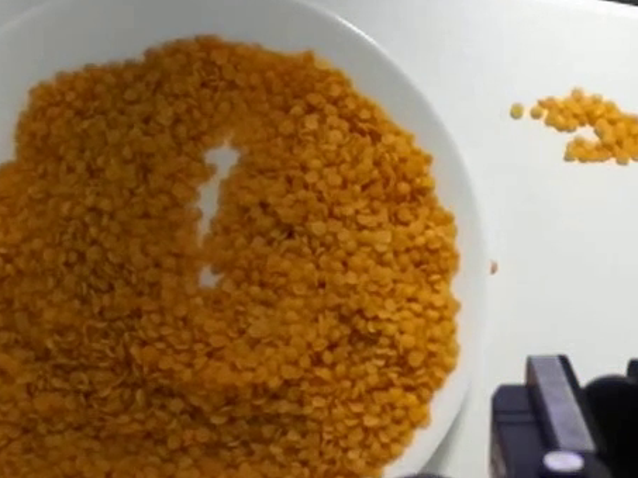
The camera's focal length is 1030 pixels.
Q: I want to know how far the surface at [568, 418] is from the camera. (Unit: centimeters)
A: 14.0
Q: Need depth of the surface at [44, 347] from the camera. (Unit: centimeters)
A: 30.4
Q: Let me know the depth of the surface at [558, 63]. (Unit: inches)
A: 13.4
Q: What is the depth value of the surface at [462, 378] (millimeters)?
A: 284
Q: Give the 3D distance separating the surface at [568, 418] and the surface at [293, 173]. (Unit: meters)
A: 0.176
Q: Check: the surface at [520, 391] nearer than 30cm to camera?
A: yes
